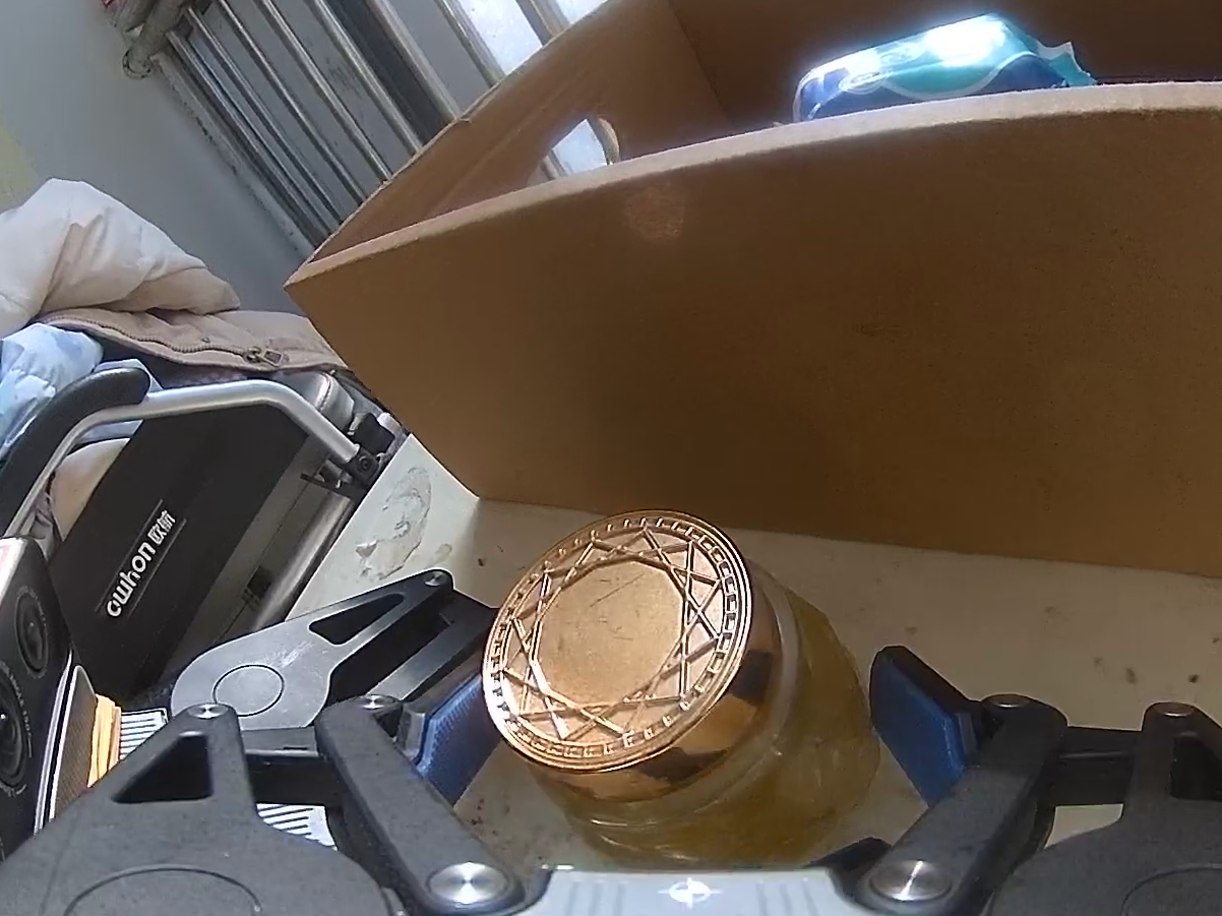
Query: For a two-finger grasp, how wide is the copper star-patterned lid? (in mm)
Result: 48 millimetres.
